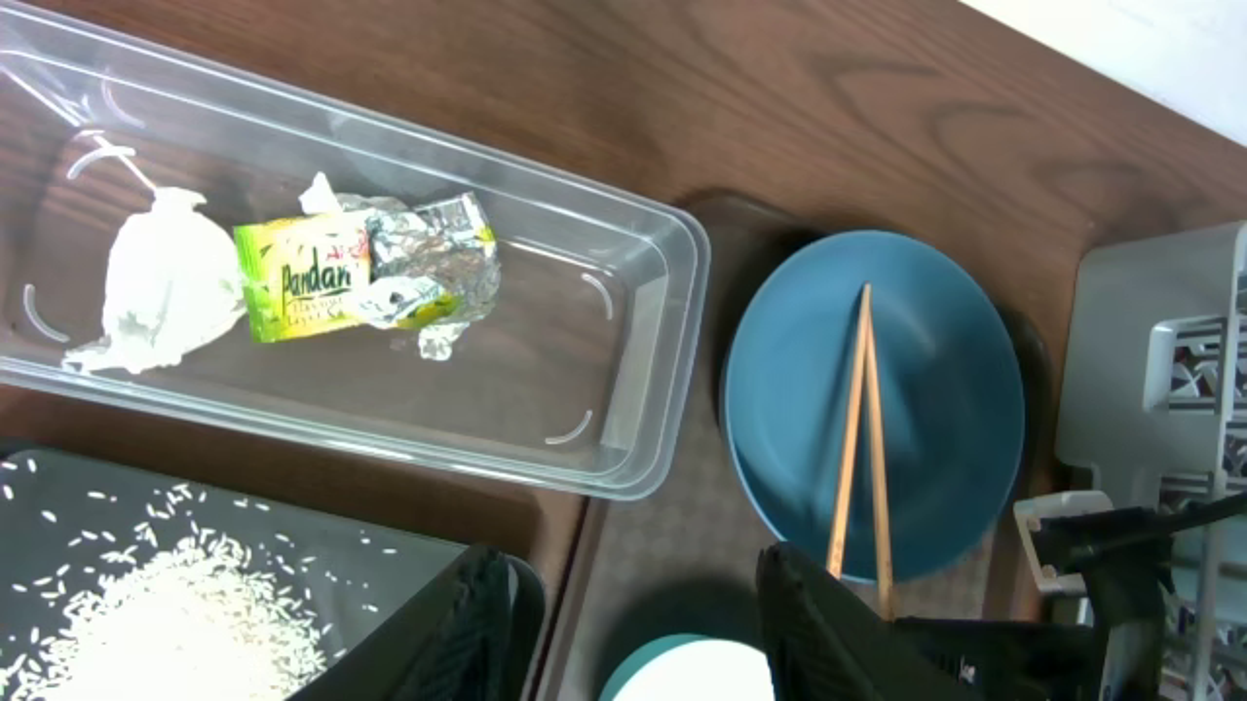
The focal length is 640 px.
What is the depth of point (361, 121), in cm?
25.5
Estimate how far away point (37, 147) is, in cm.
30.4
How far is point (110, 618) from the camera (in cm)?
29.3
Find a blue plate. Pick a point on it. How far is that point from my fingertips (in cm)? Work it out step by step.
Where the fingertips would meet: pixel (621, 575), depth ≈ 9.5 cm
Blue plate: pixel (949, 378), depth ≈ 41.2 cm
Ahead = object depth - fingertip depth = 41.2 - 9.5 = 31.7 cm
Right of the fingertips ≈ 21.1 cm
Down from the fingertips ≈ -1.6 cm
Distance = √(ahead² + right² + down²) = √(31.7² + 21.1² + (-1.6)²) = 38.1 cm
